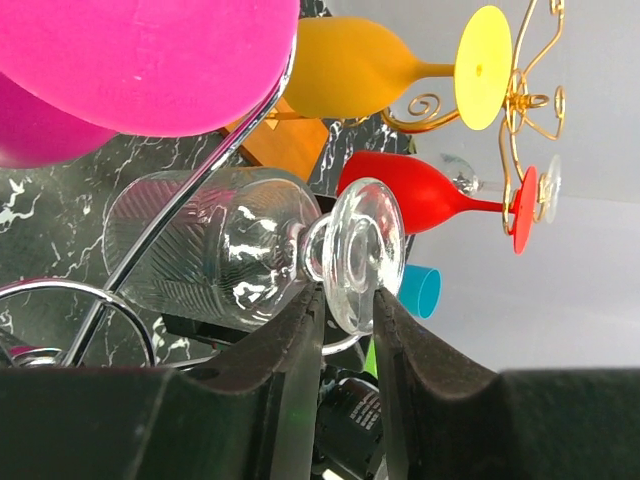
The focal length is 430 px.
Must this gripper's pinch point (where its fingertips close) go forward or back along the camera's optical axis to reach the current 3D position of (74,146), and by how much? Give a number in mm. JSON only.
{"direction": "forward", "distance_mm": 34}

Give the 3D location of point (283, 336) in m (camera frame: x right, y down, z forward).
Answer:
(-0.008, 0.022, 0.098)

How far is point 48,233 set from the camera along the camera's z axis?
39.5 cm

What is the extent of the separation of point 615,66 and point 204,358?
0.682 meters

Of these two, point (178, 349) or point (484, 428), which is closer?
point (484, 428)

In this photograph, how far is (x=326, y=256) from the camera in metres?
0.144

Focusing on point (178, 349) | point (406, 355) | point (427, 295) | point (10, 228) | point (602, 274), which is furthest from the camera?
point (602, 274)

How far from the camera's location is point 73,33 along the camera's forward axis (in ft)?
0.272

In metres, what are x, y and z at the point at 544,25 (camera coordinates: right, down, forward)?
(0.291, -0.279, 0.538)

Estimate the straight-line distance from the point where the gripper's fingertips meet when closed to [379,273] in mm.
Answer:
16

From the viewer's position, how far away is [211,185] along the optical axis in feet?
0.583

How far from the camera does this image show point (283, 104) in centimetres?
55.3

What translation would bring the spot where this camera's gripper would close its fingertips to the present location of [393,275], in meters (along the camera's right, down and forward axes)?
(0.018, -0.006, 0.011)

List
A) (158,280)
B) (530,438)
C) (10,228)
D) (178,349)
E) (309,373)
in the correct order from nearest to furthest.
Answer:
(530,438) → (309,373) → (158,280) → (10,228) → (178,349)

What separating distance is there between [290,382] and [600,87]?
724 mm

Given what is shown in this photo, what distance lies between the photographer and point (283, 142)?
57.9 cm

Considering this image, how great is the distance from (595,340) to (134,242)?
0.804m

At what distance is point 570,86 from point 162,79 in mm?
701

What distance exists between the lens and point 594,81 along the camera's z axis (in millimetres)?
604

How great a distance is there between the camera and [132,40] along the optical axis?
90 mm

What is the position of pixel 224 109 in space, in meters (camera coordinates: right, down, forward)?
(-0.022, -0.030, 0.103)

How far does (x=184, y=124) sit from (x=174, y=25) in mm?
21

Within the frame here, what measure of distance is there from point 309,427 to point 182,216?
99mm

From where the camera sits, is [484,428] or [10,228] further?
[10,228]

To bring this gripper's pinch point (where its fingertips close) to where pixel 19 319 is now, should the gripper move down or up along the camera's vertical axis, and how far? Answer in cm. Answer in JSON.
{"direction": "down", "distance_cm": 4.9}

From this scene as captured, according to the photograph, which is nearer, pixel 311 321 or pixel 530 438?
pixel 530 438

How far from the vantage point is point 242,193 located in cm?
16.9
